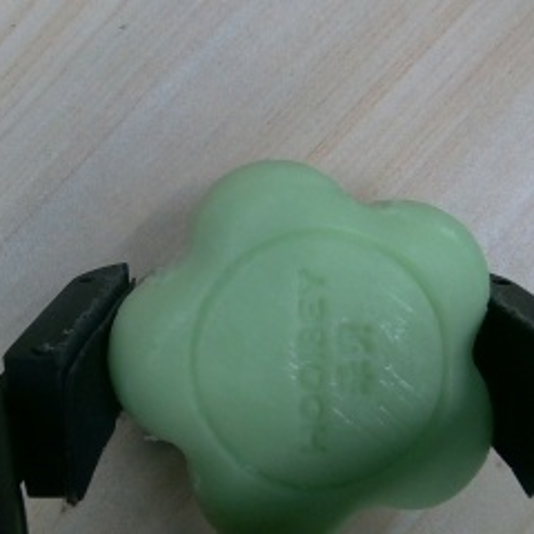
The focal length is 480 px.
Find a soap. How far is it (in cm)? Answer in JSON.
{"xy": [292, 366], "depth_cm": 6.8}
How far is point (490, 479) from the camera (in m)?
0.107
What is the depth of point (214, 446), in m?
0.070
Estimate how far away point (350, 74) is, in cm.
11.2
